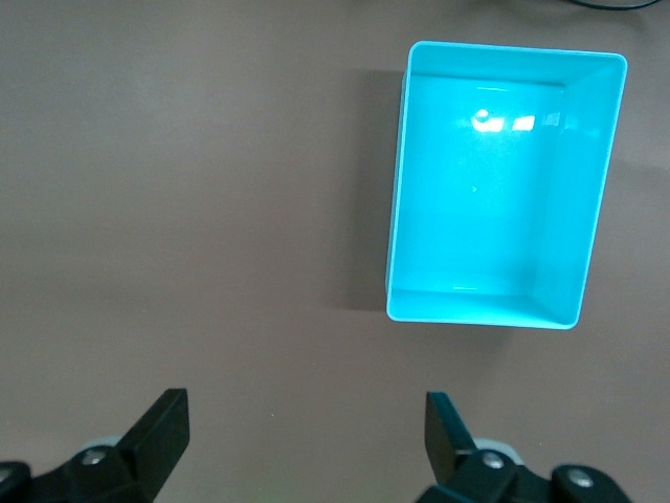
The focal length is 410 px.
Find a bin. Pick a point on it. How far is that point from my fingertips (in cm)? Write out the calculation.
Where the fingertips would meet: at (310, 400), depth ≈ 16.4 cm
Bin: at (585, 188), depth ≈ 49.2 cm
Forward = object depth - fingertip depth = 49.2 - 16.4 = 32.8 cm
Right of the fingertips ≈ 31.5 cm
Down from the fingertips ≈ -13.9 cm
Total distance = √(forward² + right² + down²) = √(32.8² + 31.5² + (-13.9)²) = 47.6 cm
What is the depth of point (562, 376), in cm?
62.7
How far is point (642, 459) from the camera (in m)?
0.657
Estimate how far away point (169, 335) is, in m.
0.613
